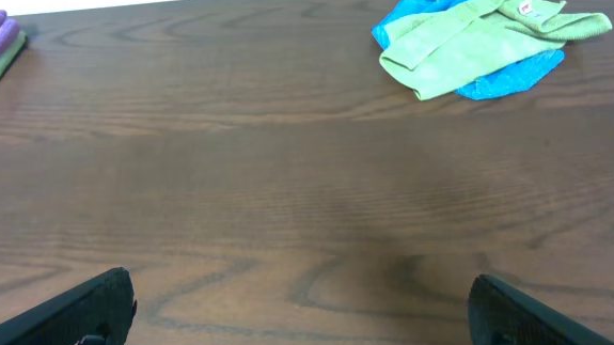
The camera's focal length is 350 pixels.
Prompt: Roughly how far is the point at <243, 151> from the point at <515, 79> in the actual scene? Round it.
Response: Roughly 36 cm.

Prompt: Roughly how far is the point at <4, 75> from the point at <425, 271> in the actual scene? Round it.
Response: Roughly 69 cm.

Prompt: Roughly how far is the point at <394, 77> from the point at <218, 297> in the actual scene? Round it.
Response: Roughly 34 cm.

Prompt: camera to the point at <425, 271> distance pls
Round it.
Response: Roughly 32 cm.

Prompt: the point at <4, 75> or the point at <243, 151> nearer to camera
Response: The point at <243, 151>.

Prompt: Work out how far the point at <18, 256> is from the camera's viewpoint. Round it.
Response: Roughly 35 cm.

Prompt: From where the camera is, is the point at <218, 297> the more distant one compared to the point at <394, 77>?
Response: No.

